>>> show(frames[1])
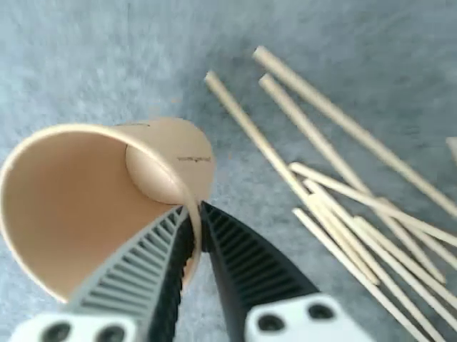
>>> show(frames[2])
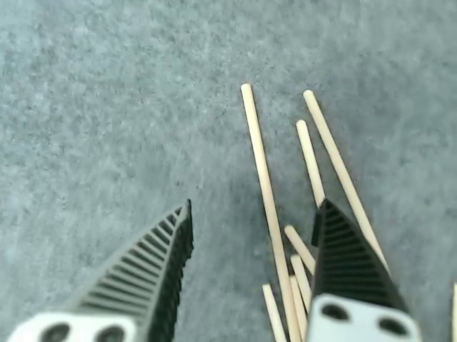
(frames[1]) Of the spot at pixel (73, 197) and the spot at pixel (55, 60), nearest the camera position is the spot at pixel (73, 197).
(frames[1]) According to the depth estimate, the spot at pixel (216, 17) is 21.7 centimeters from the camera.
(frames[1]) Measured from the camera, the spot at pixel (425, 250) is 22.1 centimeters away.
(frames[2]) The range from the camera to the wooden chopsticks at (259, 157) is 18.8 centimeters.
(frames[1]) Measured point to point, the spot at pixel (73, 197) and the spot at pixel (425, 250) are 22.5 centimeters apart.
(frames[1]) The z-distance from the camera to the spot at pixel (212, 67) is 22.2 centimeters.
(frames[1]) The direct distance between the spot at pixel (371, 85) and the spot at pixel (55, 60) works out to 22.0 centimeters.
